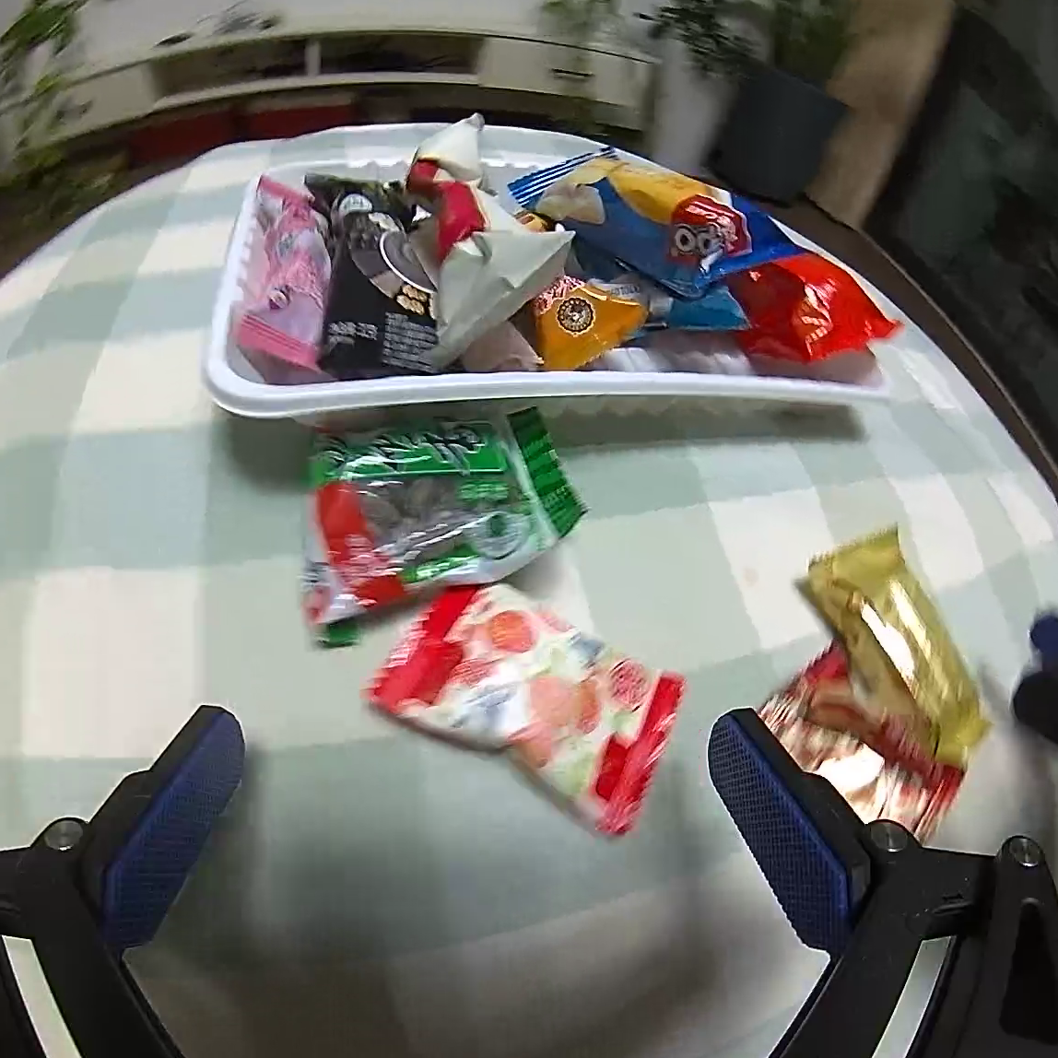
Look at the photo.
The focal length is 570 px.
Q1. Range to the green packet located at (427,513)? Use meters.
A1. 0.152 m

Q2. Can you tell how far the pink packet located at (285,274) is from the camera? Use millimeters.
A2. 173 mm

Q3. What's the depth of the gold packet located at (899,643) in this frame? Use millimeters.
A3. 139 mm

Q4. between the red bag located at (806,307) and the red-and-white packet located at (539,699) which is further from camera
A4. the red bag

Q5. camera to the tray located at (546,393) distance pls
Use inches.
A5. 6.2 in

